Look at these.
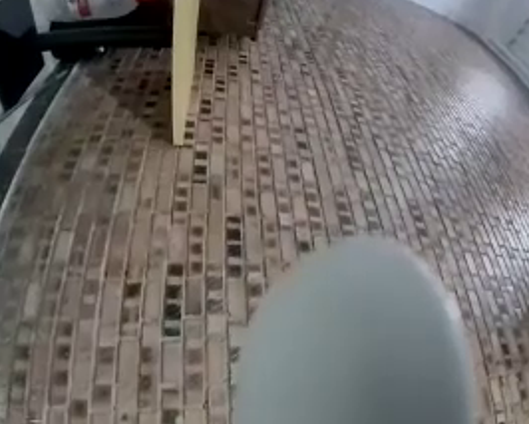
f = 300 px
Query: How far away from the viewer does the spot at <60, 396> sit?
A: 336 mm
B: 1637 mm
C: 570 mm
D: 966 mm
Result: C: 570 mm
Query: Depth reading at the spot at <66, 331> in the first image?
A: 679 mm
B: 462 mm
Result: A: 679 mm
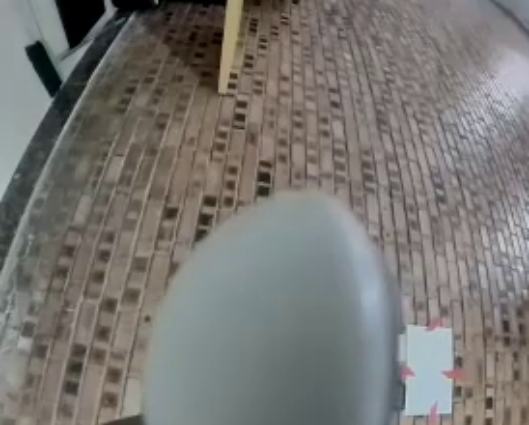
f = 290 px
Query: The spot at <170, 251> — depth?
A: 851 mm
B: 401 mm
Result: A: 851 mm
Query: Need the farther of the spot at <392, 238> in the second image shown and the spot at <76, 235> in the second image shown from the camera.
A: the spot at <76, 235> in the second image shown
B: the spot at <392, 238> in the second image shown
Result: B: the spot at <392, 238> in the second image shown
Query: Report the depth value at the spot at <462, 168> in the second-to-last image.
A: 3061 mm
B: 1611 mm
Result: B: 1611 mm
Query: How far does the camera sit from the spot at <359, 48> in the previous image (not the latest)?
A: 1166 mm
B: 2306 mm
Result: B: 2306 mm
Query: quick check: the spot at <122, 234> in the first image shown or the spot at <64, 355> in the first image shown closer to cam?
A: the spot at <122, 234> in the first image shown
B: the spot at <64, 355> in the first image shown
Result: B: the spot at <64, 355> in the first image shown
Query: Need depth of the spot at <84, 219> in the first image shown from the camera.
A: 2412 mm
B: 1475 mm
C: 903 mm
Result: C: 903 mm
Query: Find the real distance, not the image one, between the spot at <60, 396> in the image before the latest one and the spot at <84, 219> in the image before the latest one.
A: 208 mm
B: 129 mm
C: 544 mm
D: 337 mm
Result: C: 544 mm
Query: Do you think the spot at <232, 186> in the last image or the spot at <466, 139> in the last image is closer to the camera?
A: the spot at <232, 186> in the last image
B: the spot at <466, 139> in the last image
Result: A: the spot at <232, 186> in the last image
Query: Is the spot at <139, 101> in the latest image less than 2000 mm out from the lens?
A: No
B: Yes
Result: B: Yes
